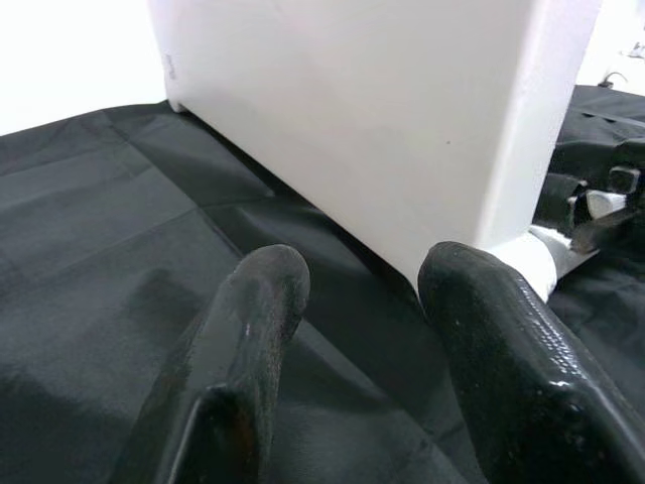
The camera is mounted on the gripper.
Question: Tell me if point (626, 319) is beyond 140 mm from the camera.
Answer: Yes

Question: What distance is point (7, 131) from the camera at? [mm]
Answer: 470 mm

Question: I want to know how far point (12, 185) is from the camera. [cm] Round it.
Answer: 37 cm

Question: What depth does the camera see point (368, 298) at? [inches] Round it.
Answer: 9 in

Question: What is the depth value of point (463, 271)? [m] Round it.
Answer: 0.08 m

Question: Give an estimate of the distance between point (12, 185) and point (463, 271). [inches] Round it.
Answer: 17 in

